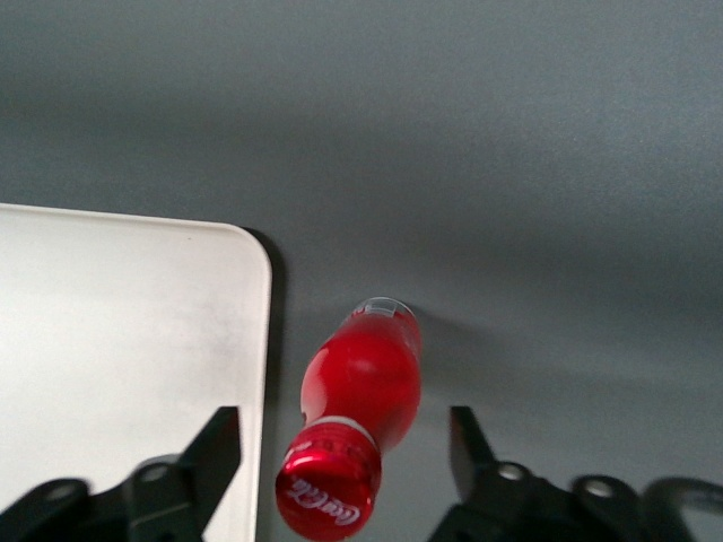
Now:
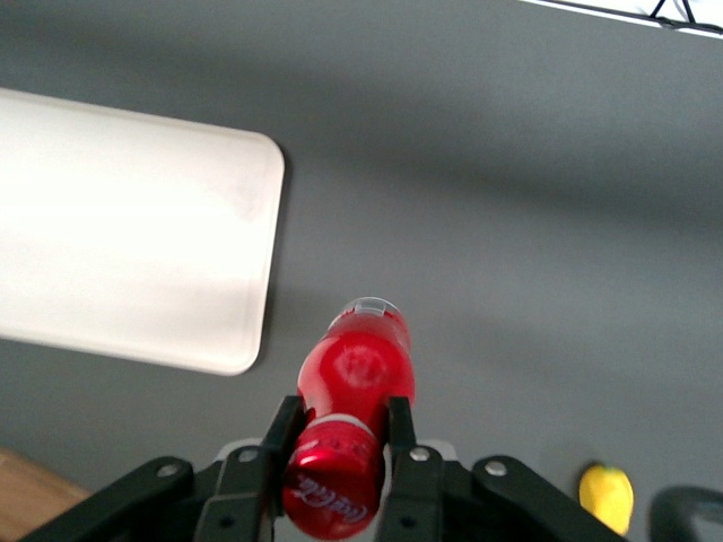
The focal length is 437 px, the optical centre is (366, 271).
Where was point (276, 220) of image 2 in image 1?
[266, 353]
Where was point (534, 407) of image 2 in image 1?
out of view
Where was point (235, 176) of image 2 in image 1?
[201, 290]
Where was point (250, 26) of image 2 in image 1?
[208, 62]
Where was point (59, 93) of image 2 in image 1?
out of view
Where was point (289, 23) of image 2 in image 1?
[266, 50]
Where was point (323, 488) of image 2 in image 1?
moved
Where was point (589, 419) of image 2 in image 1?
out of view
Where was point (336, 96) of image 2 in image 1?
[345, 154]
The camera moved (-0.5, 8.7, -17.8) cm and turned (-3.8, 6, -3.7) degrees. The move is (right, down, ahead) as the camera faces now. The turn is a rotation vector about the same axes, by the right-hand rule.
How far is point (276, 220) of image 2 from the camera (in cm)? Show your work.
Same point in image 1: (266, 353)
Lens distortion: small
Without the rotation = (266, 353) rotated by (3.8, -6, 3.7) degrees = (213, 317)
Parallax in y = 317 - 220 = 97 px
Pixels from centre = 317 - 271 = 46 px
Depth = (focal length * move down - pixels from centre * move ahead) / parallax = (437 * 8.7 - 46 * (-17.8)) / 97 = (3801.9 - (-818.8)) / 97 = 4620.7 / 97 = 47.6 cm
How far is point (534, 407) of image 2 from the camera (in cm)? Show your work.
Same point in image 1: out of view, so can't triangulate
Depth by eye: about 50.9 cm
